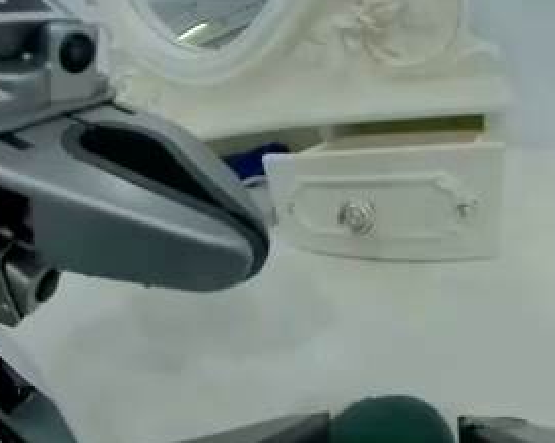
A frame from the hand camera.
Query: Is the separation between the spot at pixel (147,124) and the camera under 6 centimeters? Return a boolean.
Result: false
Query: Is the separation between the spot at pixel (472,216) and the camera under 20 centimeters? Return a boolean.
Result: true
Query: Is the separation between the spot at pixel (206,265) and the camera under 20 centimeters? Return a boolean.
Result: true
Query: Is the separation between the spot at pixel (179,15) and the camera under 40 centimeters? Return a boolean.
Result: false
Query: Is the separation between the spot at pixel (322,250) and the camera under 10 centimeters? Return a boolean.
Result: false
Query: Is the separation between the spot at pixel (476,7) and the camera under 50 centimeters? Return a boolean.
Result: true
